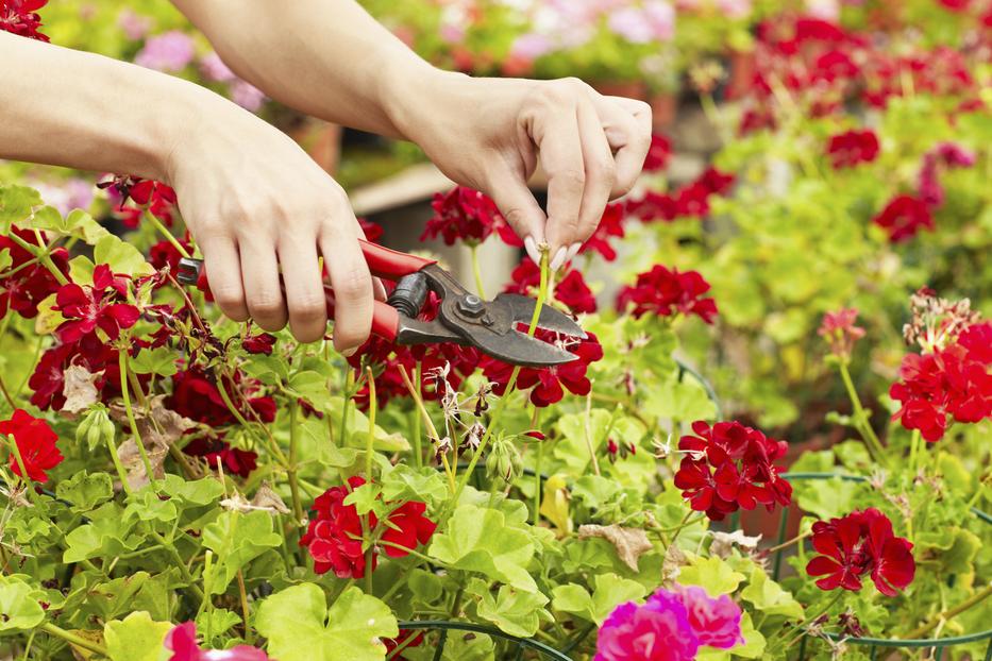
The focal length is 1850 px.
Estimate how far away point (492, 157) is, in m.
0.961
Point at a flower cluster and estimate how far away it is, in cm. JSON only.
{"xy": [348, 536], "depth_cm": 87.8}
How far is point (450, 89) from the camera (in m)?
0.981
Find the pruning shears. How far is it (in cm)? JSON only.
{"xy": [451, 310], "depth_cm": 89.9}
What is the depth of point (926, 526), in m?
1.070
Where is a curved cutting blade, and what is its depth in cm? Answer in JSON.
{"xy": [521, 350], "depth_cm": 89.2}
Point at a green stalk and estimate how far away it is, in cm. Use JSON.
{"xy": [507, 391], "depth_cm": 88.2}
